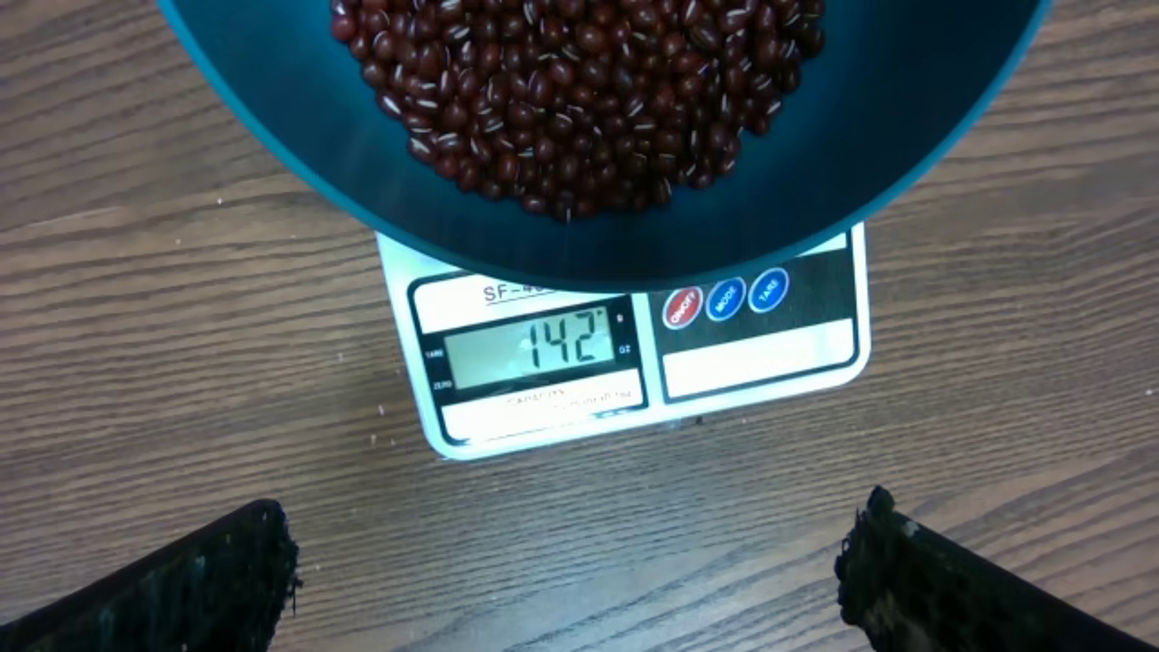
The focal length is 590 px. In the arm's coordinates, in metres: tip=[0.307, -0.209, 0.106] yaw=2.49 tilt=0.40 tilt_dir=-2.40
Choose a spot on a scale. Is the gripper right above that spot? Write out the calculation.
Scale: pixel (545, 368)
Where the gripper would land: (556, 410)
Error right in the picture: about -0.004 m
Error up in the picture: about 0.015 m
Picture right, in the arm's axes = (cos(yaw), sin(yaw)) = (cos(2.49), sin(2.49)) = (-0.795, 0.606)
Picture up, in the arm's axes = (-sin(yaw), cos(yaw)) = (-0.606, -0.795)
Move = error right * picture right + error up * picture up = -0.004 * (-0.795, 0.606) + 0.015 * (-0.606, -0.795) = (-0.006, -0.014) m
Target = tip + move = (0.307, -0.209) + (-0.006, -0.014) = (0.301, -0.223) m
Length of the move = sqrt((-0.006)^2 + (-0.014)^2) = 0.015 m
Lined up (within 0.02 m)? 0.015 < 0.02, so yes
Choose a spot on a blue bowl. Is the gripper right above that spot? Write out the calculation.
Blue bowl: pixel (911, 69)
Where the gripper would land: (556, 410)
Error right in the picture: about 0.072 m
Error up in the picture: about 0.088 m
Picture right, in the arm's axes = (cos(yaw), sin(yaw)) = (cos(2.49), sin(2.49)) = (-0.795, 0.606)
Picture up, in the arm's axes = (-sin(yaw), cos(yaw)) = (-0.606, -0.795)
Move = error right * picture right + error up * picture up = 0.072 * (-0.795, 0.606) + 0.088 * (-0.606, -0.795) = (-0.111, -0.026) m
Target = tip + move = (0.307, -0.209) + (-0.111, -0.026) = (0.196, -0.235) m
Length of the move = sqrt((-0.111)^2 + (-0.026)^2) = 0.114 m
Lined up (within 0.02 m)? 0.114 >= 0.02, so no
